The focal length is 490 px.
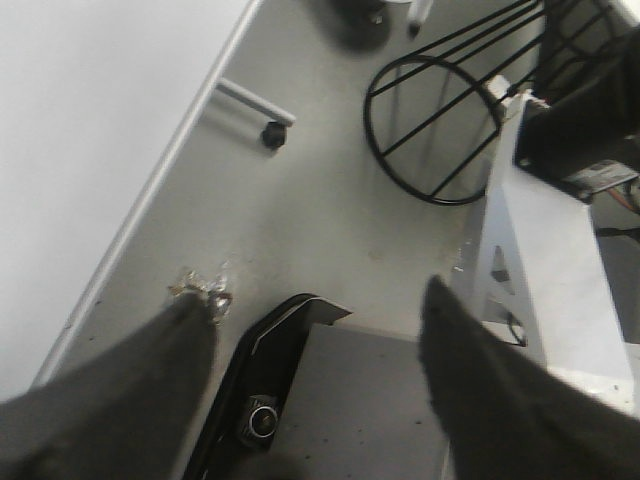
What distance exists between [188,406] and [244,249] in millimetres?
1054

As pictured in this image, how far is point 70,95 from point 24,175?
0.058 m

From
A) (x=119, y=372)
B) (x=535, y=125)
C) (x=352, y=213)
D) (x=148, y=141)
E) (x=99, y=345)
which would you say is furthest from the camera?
(x=352, y=213)

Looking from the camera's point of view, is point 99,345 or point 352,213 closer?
point 99,345

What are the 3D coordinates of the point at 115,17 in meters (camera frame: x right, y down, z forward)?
(-0.137, -0.134, 0.330)

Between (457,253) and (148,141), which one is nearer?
(148,141)

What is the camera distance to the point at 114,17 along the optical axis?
0.329 metres

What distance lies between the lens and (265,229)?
1.191 metres

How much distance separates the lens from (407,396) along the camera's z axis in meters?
0.671

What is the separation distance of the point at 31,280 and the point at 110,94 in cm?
13.4

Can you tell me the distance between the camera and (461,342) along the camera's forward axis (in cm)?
9.8

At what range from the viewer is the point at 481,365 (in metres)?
0.090

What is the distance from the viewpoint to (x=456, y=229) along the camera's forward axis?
1.446m

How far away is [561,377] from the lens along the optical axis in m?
0.535

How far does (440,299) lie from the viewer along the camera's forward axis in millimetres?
110

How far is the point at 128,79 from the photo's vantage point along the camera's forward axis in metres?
0.355

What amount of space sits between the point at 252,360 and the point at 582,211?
702 mm

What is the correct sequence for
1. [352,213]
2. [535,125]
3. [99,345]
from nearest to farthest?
1. [535,125]
2. [99,345]
3. [352,213]

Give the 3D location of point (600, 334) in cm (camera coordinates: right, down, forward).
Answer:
(30.4, 12.7, 53.7)

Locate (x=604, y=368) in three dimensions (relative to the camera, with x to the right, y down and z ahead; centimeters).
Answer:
(31.5, 16.7, 54.9)

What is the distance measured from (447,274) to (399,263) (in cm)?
15.6

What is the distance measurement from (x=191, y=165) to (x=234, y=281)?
11.36 inches

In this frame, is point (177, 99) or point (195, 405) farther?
point (177, 99)
